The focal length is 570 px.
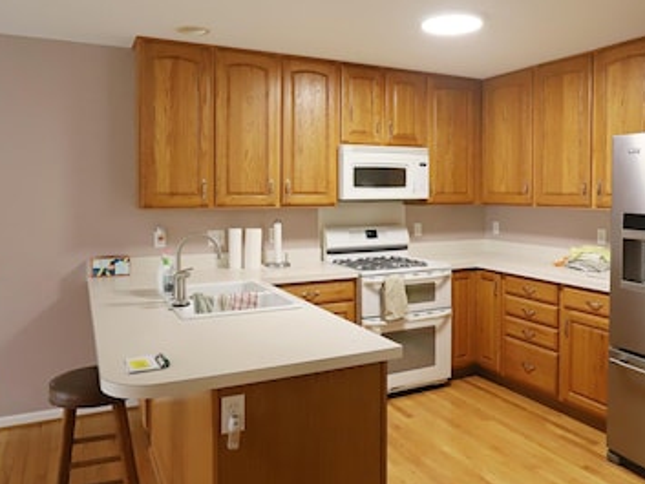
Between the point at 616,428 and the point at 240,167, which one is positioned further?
the point at 240,167

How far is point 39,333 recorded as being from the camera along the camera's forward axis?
12.0 feet

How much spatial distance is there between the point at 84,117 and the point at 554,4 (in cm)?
283

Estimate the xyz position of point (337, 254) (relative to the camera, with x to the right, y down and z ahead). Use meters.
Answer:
(0.12, 0.09, 4.26)

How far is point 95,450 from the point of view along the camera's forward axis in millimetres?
3322

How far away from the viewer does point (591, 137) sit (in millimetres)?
3496

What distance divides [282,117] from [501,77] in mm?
1781

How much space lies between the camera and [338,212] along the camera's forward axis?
14.2 ft

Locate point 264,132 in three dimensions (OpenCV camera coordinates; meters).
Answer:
(-0.38, -0.73, 3.73)

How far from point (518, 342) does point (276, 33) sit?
8.40 feet

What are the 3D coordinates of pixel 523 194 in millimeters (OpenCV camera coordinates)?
(1495, -356, 4076)

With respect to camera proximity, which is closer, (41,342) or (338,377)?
(338,377)

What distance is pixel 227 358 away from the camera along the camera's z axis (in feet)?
5.84

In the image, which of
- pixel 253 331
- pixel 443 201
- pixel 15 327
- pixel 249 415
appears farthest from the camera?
pixel 443 201

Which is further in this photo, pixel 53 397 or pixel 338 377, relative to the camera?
pixel 53 397

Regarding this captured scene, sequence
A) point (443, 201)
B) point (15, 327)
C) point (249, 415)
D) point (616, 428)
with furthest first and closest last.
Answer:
point (443, 201) → point (15, 327) → point (616, 428) → point (249, 415)

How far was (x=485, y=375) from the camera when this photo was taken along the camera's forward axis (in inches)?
170

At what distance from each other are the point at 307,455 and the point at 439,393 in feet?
7.93

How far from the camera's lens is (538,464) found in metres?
2.98

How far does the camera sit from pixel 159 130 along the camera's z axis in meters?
3.46

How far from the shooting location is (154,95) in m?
3.42

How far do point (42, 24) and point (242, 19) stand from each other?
116cm

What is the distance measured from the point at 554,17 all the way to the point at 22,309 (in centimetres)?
350
